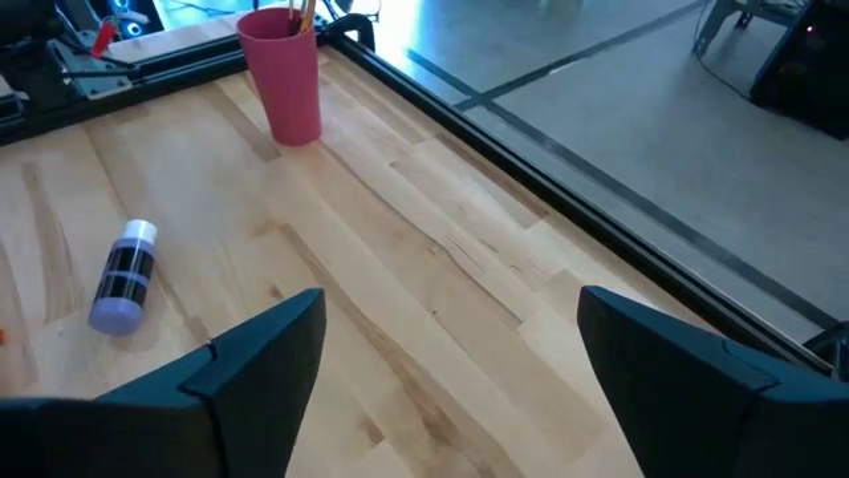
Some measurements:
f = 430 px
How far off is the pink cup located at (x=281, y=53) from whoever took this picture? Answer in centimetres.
Approx. 41.6 cm
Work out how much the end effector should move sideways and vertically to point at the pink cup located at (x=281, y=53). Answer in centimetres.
Left by 14.7 cm, up by 7.3 cm
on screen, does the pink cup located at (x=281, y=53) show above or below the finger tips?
Above
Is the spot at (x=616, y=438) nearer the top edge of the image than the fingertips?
No
